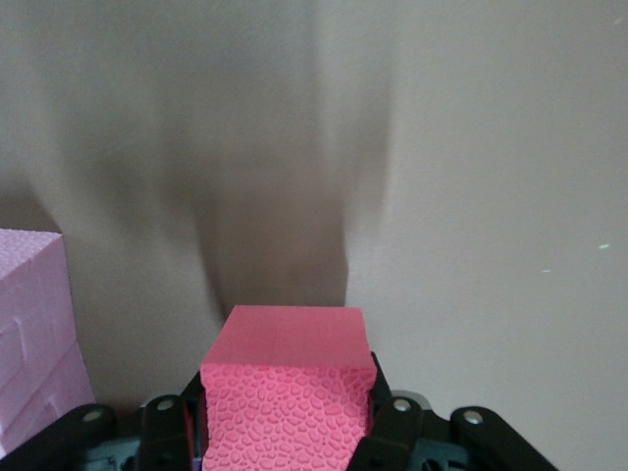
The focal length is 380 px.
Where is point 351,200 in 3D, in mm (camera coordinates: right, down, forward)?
(17, -19, 184)

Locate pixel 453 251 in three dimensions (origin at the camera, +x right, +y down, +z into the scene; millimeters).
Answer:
(72, 6, 199)

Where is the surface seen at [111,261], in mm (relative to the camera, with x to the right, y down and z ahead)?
(-101, 11, 185)

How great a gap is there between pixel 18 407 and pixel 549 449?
31.8cm

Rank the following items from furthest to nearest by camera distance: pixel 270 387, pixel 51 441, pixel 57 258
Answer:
pixel 57 258
pixel 270 387
pixel 51 441

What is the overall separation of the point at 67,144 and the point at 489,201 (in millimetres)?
197

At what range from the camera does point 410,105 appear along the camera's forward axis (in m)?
0.169

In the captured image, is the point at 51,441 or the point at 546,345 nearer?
the point at 51,441

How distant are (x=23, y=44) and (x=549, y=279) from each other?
0.271 m

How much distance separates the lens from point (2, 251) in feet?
0.509

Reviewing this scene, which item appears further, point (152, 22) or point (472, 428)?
point (152, 22)

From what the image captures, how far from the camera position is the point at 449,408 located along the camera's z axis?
0.243 m

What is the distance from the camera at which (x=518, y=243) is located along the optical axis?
0.659 feet

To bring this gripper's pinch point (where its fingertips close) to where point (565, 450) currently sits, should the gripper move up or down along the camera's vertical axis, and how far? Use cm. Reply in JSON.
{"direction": "down", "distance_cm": 8.8}

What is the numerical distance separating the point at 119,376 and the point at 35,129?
13.5cm

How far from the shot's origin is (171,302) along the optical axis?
0.645ft

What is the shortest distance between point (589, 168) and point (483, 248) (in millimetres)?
64

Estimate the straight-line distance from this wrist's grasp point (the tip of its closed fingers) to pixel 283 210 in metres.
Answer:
0.079

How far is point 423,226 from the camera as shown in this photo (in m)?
0.192

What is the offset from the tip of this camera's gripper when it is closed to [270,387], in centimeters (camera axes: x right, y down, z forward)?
(-0.5, -1.4, -4.0)

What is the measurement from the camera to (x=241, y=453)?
0.417ft

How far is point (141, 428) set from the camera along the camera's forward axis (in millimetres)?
106

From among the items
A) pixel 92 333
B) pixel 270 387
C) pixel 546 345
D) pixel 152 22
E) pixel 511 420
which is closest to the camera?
pixel 270 387

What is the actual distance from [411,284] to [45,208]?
182 millimetres

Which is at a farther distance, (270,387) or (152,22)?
(152,22)

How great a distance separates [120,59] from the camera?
152 mm

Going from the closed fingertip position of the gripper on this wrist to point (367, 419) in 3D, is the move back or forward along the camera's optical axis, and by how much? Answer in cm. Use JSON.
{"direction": "back", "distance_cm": 3.8}
